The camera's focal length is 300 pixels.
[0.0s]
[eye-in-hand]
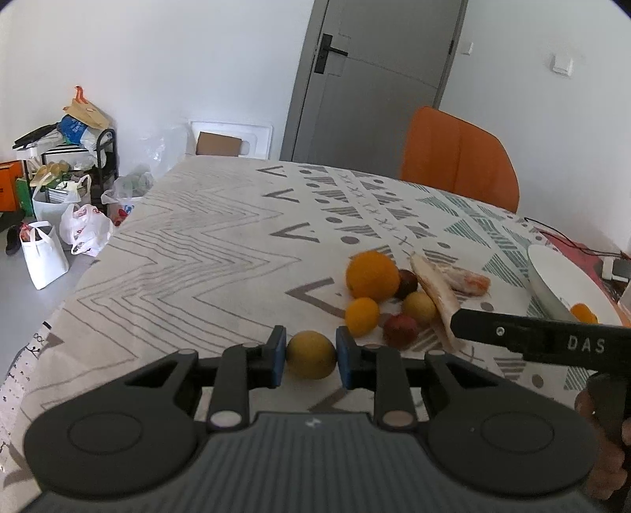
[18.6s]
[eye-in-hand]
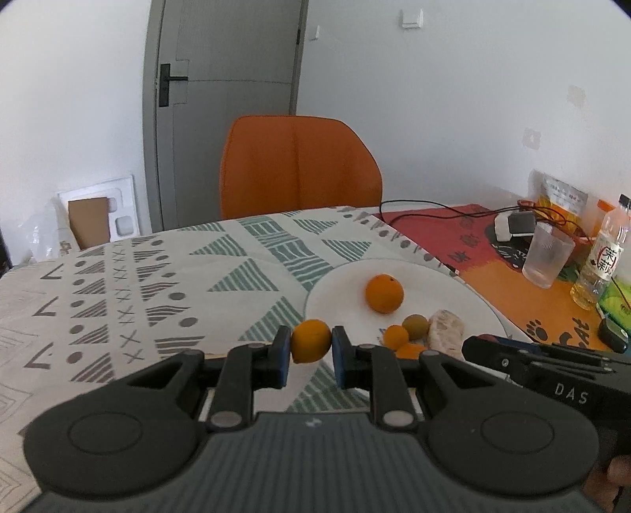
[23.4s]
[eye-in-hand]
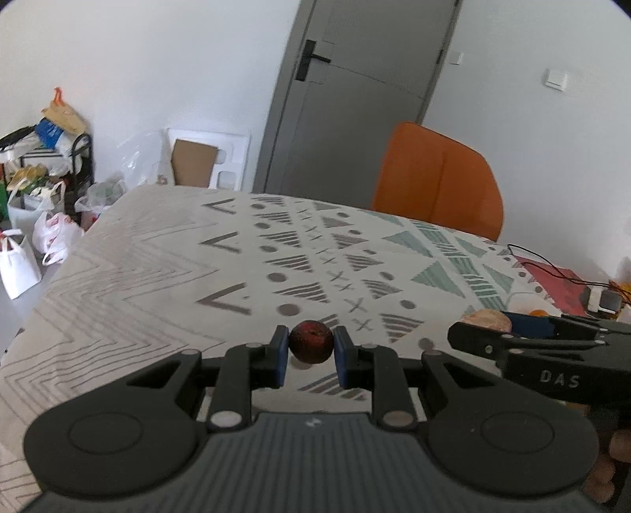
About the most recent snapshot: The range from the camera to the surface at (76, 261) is twenty-one centimetres.
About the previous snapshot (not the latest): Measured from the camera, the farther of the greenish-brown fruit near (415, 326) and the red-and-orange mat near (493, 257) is the red-and-orange mat.
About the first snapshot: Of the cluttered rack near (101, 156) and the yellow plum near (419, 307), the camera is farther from the cluttered rack.
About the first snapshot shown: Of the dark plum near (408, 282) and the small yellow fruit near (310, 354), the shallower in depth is the small yellow fruit.
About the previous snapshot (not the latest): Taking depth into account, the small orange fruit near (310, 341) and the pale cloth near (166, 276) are twenty-six centimetres apart.
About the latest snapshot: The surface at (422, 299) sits thirty-one centimetres from the camera.
